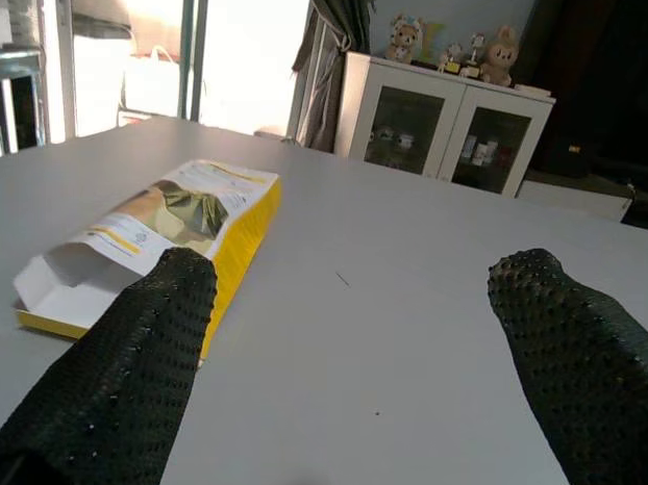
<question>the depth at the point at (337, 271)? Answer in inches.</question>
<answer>14.0</answer>
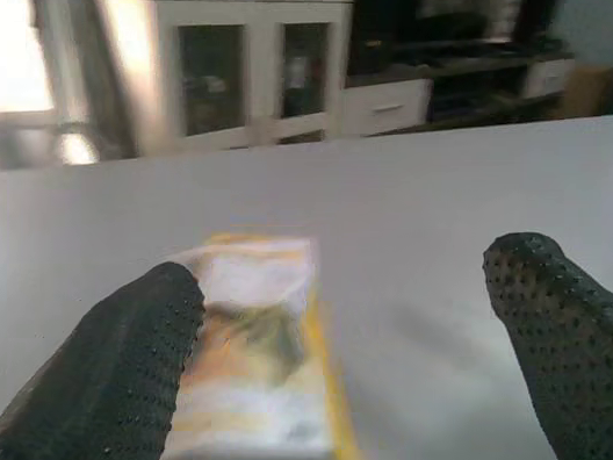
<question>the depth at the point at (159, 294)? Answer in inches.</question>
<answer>3.2</answer>
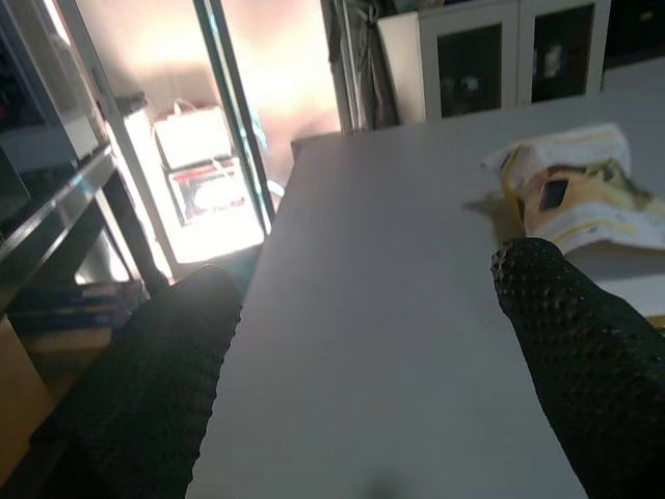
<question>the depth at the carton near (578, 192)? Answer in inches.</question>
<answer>10.6</answer>
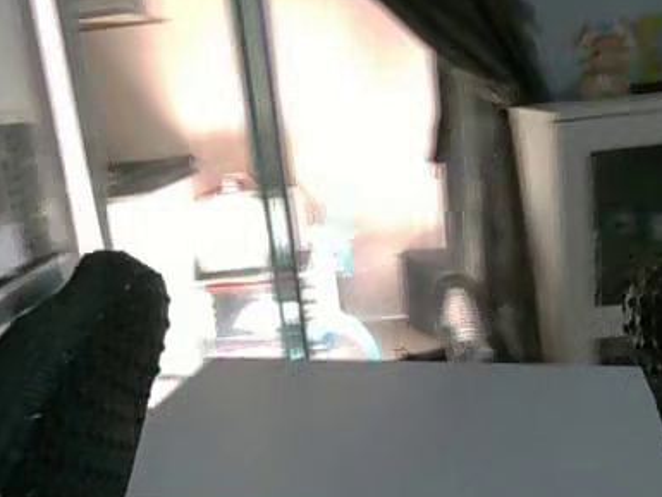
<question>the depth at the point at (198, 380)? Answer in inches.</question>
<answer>26.3</answer>
